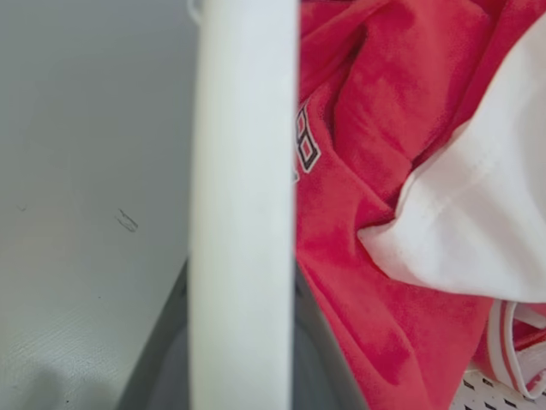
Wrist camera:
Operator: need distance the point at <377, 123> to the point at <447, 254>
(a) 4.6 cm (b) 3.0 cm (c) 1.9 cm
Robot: a
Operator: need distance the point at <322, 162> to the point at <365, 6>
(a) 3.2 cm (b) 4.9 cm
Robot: b
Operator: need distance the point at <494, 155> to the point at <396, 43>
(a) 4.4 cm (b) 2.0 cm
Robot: a
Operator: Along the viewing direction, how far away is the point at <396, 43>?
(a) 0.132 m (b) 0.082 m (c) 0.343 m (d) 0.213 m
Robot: a
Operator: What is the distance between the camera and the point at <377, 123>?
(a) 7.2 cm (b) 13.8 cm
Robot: b
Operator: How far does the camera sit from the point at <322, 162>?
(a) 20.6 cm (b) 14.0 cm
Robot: b
